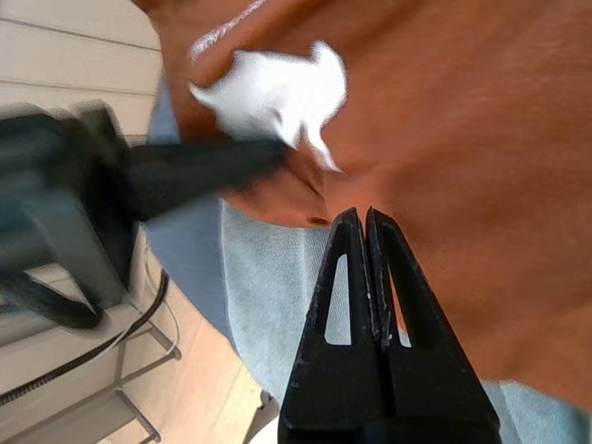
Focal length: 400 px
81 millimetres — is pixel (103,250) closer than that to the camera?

no

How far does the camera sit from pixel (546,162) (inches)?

about 4.6 inches

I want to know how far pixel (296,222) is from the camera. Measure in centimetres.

about 18.8 centimetres

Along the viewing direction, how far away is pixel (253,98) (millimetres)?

about 181 millimetres

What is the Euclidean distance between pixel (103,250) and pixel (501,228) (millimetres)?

about 138 millimetres

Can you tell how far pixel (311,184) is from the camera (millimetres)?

about 179 millimetres

